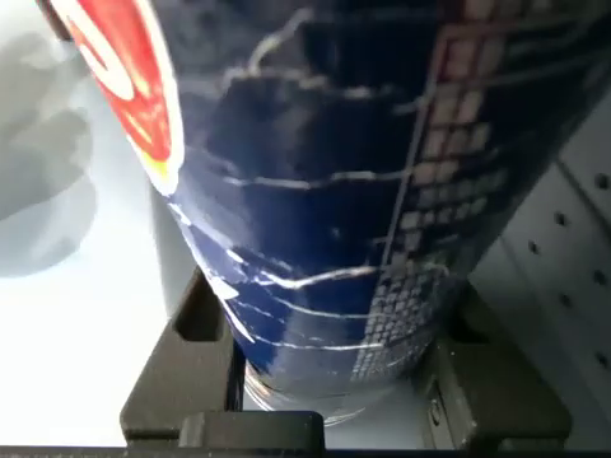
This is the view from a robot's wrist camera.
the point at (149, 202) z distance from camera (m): 0.23
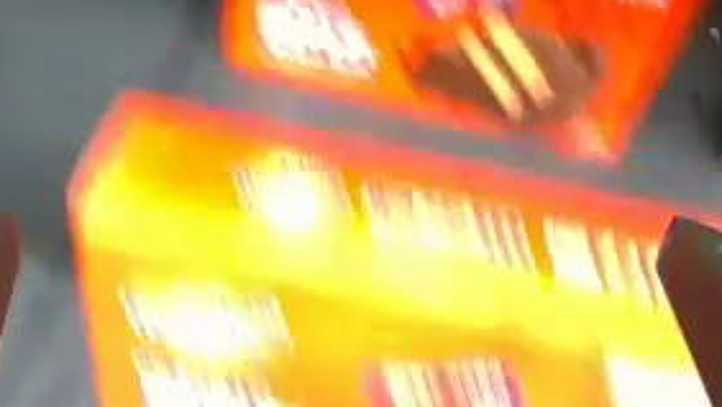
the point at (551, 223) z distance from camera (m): 0.21
